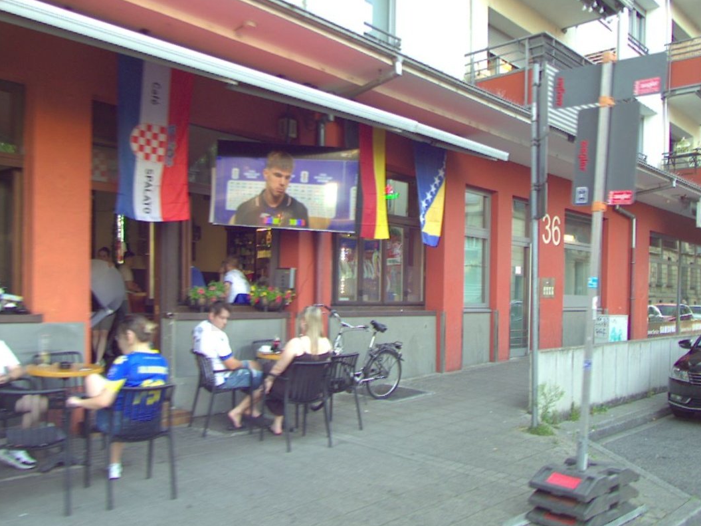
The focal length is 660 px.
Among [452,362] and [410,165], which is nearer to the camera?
[410,165]

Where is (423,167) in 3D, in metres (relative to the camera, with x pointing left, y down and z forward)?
(-1.06, -1.34, 9.92)

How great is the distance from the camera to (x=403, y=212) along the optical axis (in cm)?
1055

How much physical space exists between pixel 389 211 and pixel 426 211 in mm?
614

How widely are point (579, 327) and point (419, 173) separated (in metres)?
6.84

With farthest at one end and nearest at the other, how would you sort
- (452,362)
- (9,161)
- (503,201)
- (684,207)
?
(684,207)
(503,201)
(452,362)
(9,161)

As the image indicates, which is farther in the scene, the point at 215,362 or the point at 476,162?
the point at 476,162

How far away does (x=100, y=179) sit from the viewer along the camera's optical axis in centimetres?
727

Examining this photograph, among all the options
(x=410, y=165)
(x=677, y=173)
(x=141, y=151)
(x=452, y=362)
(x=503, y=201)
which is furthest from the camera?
(x=677, y=173)

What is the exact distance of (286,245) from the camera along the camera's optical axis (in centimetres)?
846

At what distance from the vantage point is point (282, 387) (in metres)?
6.13

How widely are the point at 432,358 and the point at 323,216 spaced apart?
3.83m

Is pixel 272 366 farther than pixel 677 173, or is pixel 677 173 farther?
pixel 677 173

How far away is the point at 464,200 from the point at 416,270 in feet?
7.09

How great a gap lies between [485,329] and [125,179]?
742 centimetres

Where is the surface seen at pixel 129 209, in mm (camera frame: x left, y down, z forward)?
(2160, -509, 6341)

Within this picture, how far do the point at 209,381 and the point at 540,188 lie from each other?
3980mm

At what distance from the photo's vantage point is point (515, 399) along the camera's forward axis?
28.1ft

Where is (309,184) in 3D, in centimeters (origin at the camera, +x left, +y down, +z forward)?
(50, -89, 782)

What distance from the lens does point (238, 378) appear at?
21.3ft

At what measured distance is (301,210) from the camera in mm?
7818

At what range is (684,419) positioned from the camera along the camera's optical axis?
361 inches

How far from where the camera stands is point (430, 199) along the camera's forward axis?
9.97 meters
